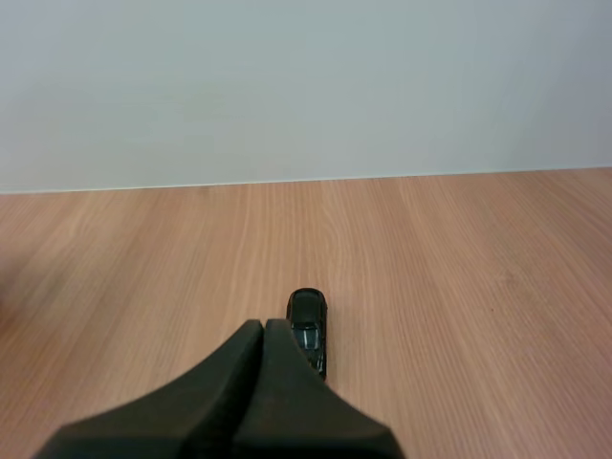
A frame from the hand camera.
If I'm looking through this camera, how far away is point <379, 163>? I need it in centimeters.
40.6 cm
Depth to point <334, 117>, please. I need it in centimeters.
37.3 cm
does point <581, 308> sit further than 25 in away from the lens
No
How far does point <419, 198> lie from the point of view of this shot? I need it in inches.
15.0 in
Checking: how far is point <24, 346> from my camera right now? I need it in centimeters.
25.7 cm
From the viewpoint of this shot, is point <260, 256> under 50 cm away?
Yes
